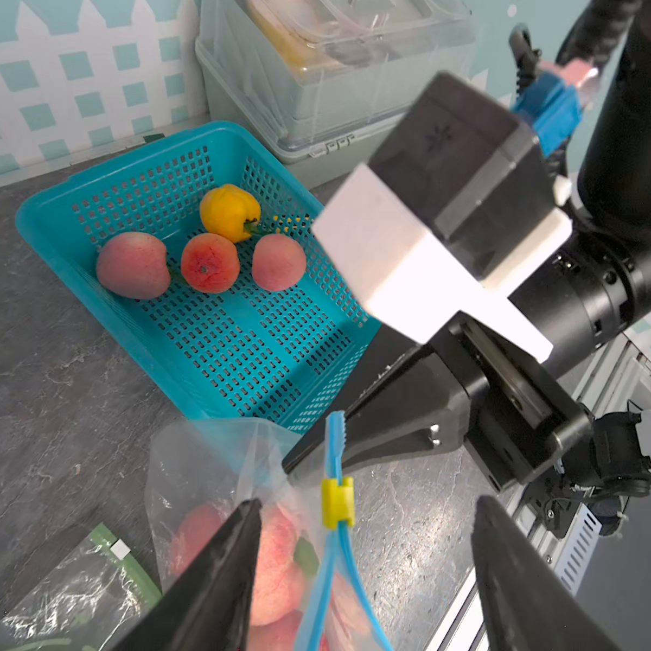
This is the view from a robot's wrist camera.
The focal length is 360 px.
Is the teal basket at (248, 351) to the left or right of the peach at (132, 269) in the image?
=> right
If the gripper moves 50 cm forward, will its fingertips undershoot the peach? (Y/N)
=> N
